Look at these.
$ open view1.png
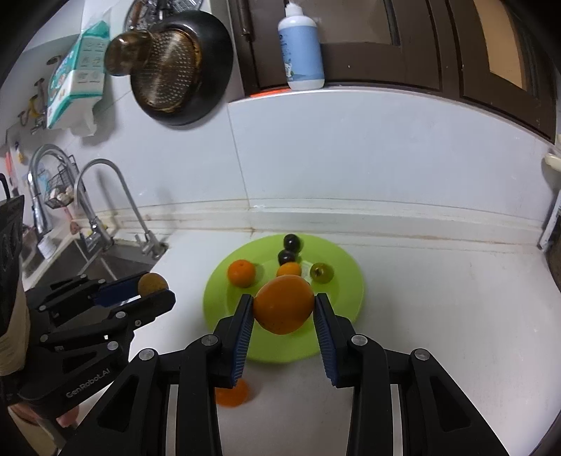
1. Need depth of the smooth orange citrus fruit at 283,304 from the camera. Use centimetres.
10.3 cm
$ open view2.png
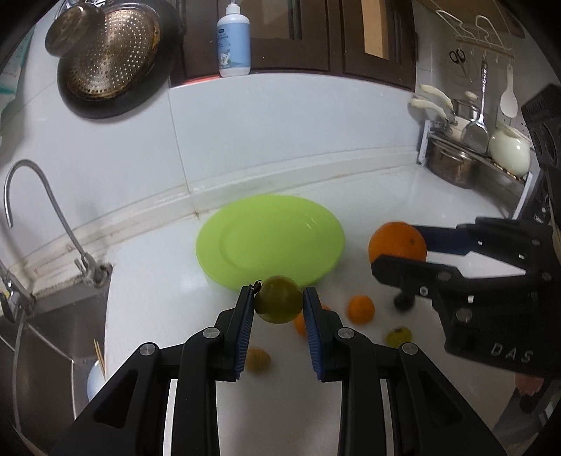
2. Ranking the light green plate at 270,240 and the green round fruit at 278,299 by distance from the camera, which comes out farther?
the light green plate
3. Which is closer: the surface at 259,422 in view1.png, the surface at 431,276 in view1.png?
the surface at 259,422 in view1.png
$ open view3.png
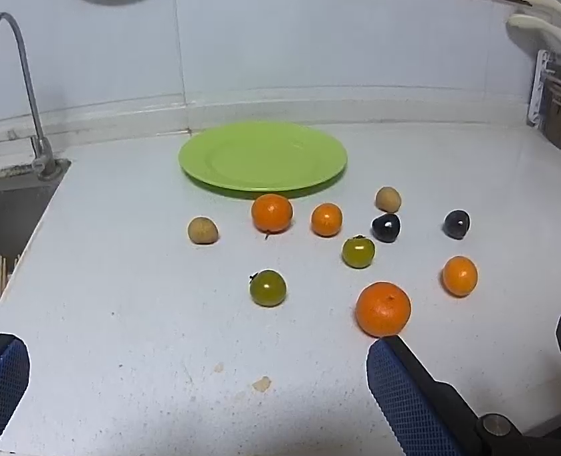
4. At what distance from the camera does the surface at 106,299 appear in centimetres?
31.6 cm
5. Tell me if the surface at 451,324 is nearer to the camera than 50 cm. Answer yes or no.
yes
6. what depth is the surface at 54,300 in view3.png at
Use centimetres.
30.9 cm
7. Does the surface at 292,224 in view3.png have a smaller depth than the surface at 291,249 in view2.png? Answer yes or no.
no
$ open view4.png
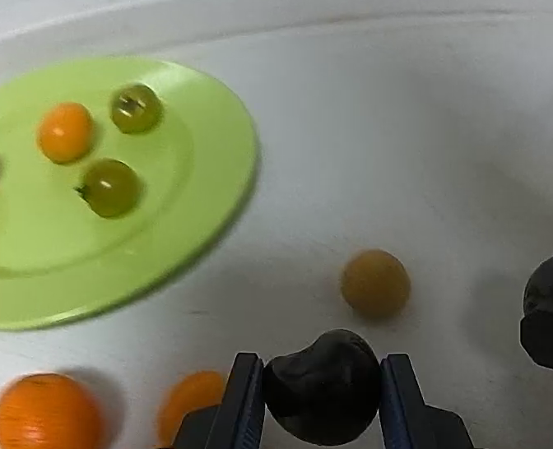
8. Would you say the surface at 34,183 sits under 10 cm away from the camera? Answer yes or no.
no
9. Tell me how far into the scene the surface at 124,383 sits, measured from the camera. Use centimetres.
18.2 cm
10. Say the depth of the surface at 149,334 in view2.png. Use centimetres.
20.7 cm
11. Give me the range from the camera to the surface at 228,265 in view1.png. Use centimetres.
32.6 cm
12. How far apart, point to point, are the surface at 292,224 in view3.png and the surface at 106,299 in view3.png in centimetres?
19.8 cm
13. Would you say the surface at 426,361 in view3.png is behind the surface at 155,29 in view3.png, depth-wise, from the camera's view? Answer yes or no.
no
